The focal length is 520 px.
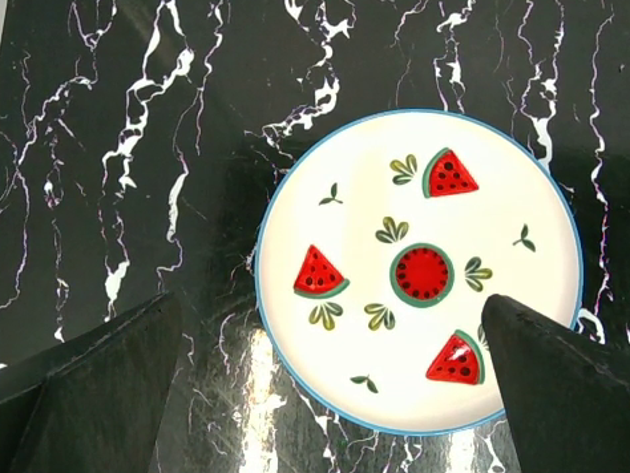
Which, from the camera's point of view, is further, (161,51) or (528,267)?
(161,51)

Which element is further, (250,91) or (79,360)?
(250,91)

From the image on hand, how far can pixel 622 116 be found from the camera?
34.1 cm

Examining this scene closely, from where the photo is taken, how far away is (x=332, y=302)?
1.106 ft

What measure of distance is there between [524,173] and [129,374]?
11.14 inches

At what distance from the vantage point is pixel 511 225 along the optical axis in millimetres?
331

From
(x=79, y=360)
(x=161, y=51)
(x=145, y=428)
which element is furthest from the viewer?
(x=161, y=51)

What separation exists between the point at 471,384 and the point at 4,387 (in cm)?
28.8

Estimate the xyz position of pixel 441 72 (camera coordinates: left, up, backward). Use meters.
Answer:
(-0.089, 0.115, -0.358)

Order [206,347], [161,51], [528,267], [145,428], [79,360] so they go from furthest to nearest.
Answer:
[161,51] → [206,347] → [528,267] → [145,428] → [79,360]

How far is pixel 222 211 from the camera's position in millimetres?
361

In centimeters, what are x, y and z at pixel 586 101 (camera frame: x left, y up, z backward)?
(-18.7, 9.3, -34.5)

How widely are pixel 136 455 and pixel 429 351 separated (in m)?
0.240

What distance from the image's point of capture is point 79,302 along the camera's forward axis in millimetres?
363

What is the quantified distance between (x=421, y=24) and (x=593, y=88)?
0.416ft

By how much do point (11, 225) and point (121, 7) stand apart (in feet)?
0.580

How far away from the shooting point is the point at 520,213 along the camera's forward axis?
1.082 feet

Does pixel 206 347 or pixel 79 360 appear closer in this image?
pixel 79 360

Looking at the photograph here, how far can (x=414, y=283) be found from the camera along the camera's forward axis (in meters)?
0.334

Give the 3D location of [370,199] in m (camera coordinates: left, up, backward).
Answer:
(-0.037, 0.024, -0.343)

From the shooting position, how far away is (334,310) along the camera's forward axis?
33.6 centimetres

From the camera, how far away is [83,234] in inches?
14.53

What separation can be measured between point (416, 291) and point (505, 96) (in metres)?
0.149
